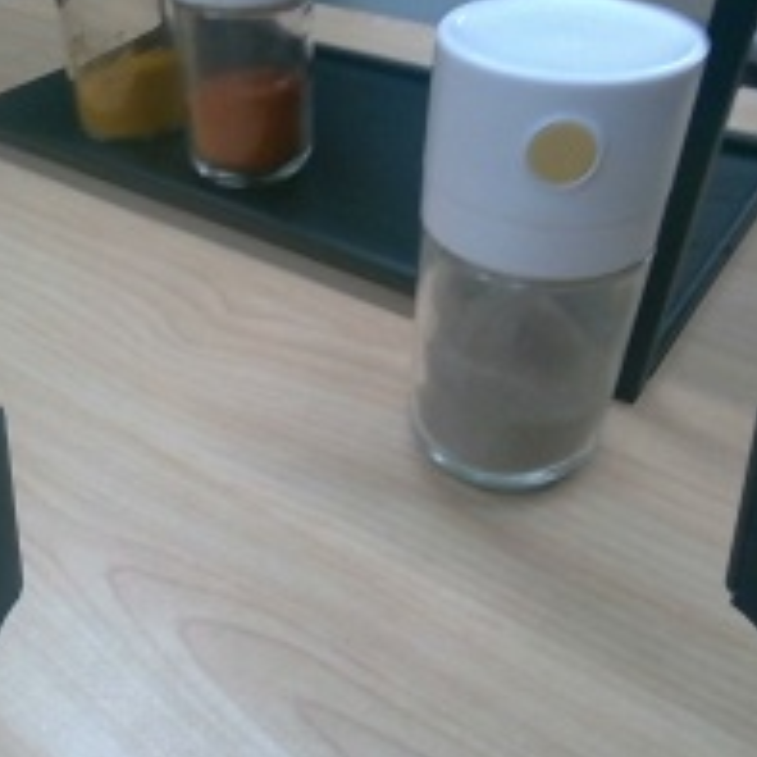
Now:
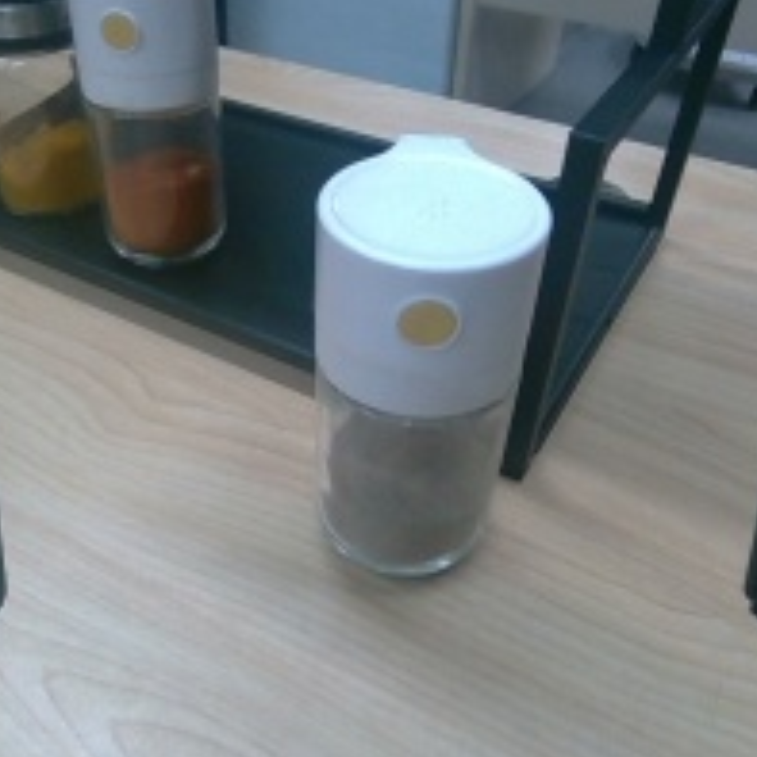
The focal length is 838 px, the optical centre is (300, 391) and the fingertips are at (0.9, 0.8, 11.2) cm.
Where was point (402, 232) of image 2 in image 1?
[536, 50]
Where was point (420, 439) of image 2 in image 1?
[539, 312]
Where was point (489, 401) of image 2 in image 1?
[624, 264]
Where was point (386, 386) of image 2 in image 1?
[506, 239]
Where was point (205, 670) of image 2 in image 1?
[283, 574]
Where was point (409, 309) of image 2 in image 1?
[542, 133]
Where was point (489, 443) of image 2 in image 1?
[613, 335]
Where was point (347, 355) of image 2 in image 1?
[463, 205]
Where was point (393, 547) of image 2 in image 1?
[495, 450]
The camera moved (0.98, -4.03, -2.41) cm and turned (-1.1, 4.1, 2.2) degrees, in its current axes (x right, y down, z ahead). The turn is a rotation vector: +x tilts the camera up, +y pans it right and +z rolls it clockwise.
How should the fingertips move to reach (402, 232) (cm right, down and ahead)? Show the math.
Same point in image 1: (536, 50)
Lens distortion: small
Without the rotation = (536, 50) rotated by (1.1, -4.1, -2.2) degrees = (461, 29)
Disparity in y = 29 - 232 = -203 px
Pixels from centre = 29 - 391 = -362 px
Depth = (focal length · move down - pixels from centre · move ahead) / disparity = (838 · (-4.03) - (-362) · (-2.41)) / (-203) = (-3377.14 - 872.42) / (-203) = -4249.56 / (-203) = 20.9 cm
Right of the camera = (x - centre x) · depth / focal length = (402 - 300) · 20.9 / 838 = 2.5 cm
Down from the camera = (y - centre y) · depth / focal length = (232 - 391) · 20.9 / 838 = -4.0 cm
From the fingertips = (right, down, depth) - fingertips = (2.5, -4.0, 20.9) - (0.9, 0.8, 11.2) = (1.6, -4.8, 9.7) cm
If I closed now, would that point be between the fingertips? no
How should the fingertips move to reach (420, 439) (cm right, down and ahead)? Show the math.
Same point in image 1: (539, 312)
Lens distortion: small
Without the rotation = (539, 312) rotated by (1.1, -4.1, -2.2) degrees = (472, 289)
Disparity in y = 289 - 439 = -150 px
Pixels from centre = 289 - 391 = -102 px
Depth = (focal length · move down - pixels from centre · move ahead) / disparity = (838 · (-4.03) - (-102) · (-2.41)) / (-150) = (-3377.14 - 245.82) / (-150) = -3622.96 / (-150) = 24.2 cm
Right of the camera = (x - centre x) · depth / focal length = (420 - 300) · 24.2 / 838 = 3.5 cm
Down from the camera = (y - centre y) · depth / focal length = (439 - 391) · 24.2 / 838 = 1.4 cm
From the fingertips = (right, down, depth) - fingertips = (3.5, 1.4, 24.2) - (0.9, 0.8, 11.2) = (2.6, 0.6, 13.0) cm
If I closed now, would that point be between the fingertips? no
